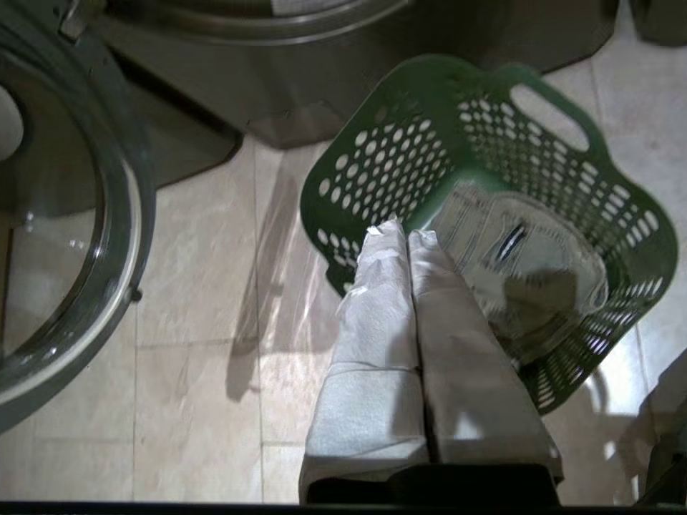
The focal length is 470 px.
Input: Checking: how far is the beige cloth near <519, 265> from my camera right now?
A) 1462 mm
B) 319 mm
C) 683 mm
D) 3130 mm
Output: C
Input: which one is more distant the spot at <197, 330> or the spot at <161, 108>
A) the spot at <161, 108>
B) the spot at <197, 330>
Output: B
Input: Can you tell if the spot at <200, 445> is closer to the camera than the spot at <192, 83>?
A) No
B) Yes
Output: A
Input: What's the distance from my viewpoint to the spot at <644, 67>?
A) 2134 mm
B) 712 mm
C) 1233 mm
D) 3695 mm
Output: B
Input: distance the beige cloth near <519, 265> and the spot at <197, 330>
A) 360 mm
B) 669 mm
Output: B
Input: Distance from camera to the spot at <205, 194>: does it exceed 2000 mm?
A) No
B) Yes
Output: A
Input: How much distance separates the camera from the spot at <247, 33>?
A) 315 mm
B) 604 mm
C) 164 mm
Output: B
